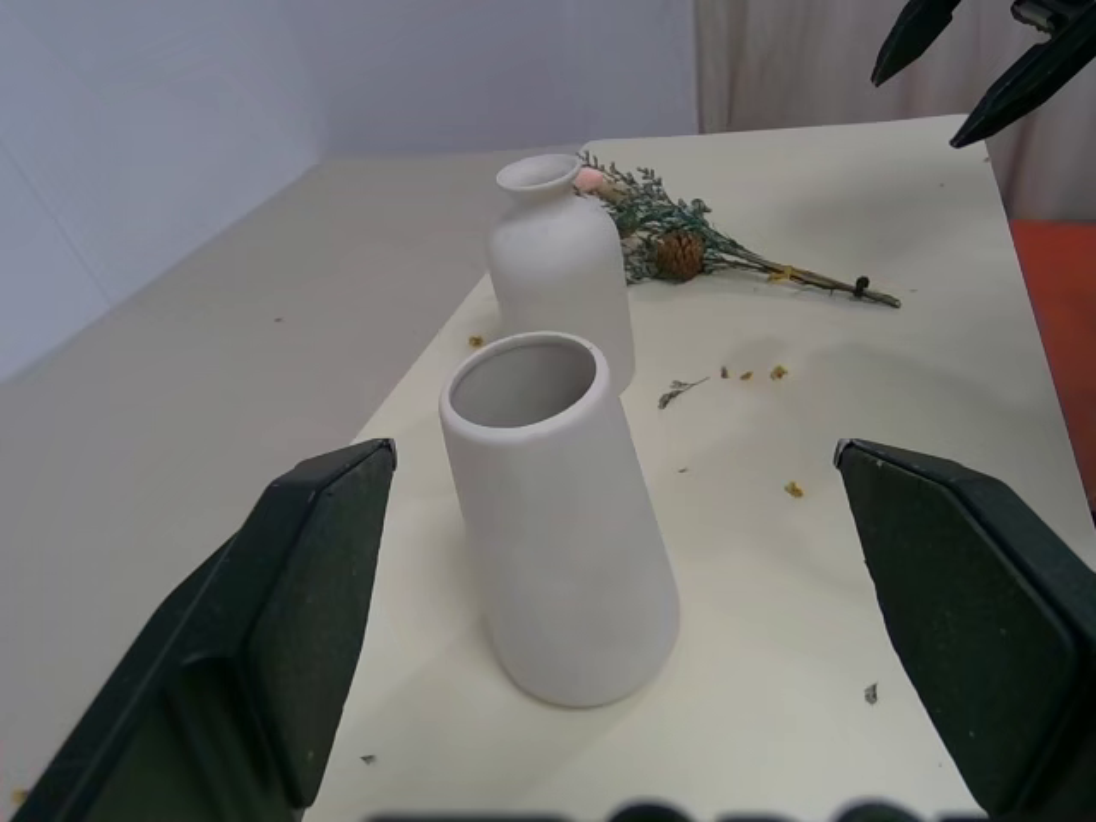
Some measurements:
> Find the true width of the vase at (560, 530).
(A) 2.5 inches
(B) 6.6 inches
(C) 4.1 inches
(D) 1.6 inches
(A)
